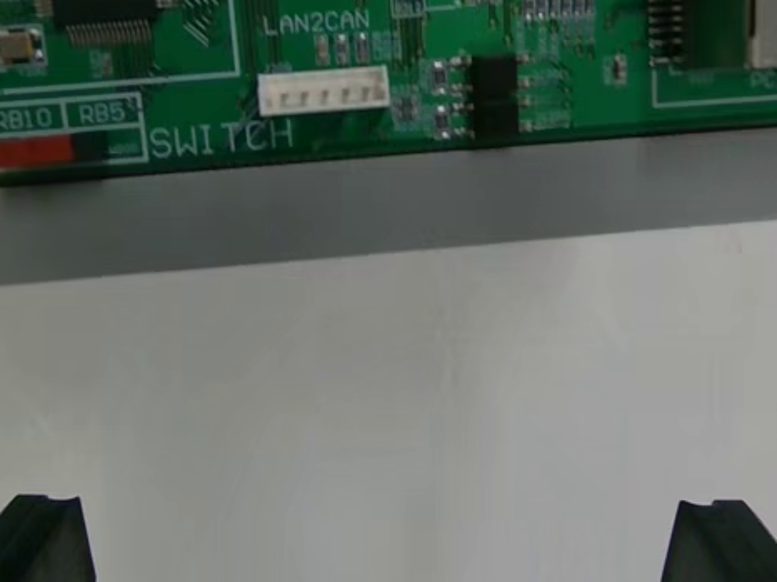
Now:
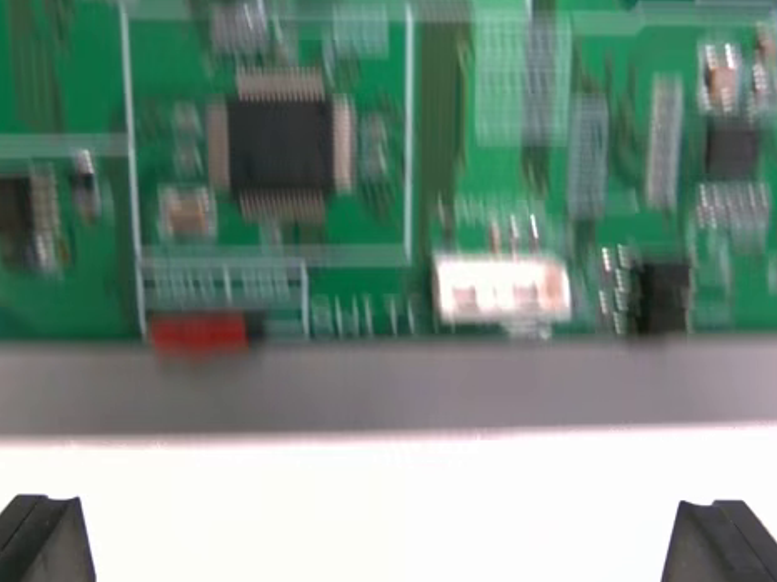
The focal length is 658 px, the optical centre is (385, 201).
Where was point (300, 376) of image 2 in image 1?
[149, 205]
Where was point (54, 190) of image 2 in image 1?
out of view
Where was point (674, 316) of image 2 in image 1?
[507, 112]
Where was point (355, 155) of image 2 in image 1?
out of view
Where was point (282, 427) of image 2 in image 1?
[137, 259]
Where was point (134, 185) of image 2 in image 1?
out of view
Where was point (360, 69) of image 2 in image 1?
out of view
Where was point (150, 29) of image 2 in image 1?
out of view
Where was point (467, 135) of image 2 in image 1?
out of view
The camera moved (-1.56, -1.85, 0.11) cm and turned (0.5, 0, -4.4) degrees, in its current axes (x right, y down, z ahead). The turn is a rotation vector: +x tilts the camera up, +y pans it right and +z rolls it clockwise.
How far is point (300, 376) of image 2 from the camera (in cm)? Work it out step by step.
Same point in image 1: (149, 205)
Lens distortion: small
With the camera's turn undone = (149, 205) rotated by (-0.5, 0, 4.4) degrees = (149, 193)
Parallax in y = 193 - 376 = -183 px
Pixels from centre = 193 - 201 = -8 px
Depth = (focal length * move down - pixels from centre * move ahead) / parallax = (658 * (-1.85) - (-8) * 0.11) / (-183) = (-1217.3 - (-0.88)) / (-183) = -1216.42 / (-183) = 6.6 cm
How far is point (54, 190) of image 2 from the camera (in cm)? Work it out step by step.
Same point in image 1: out of view, so can't triangulate
Depth: about 6.1 cm
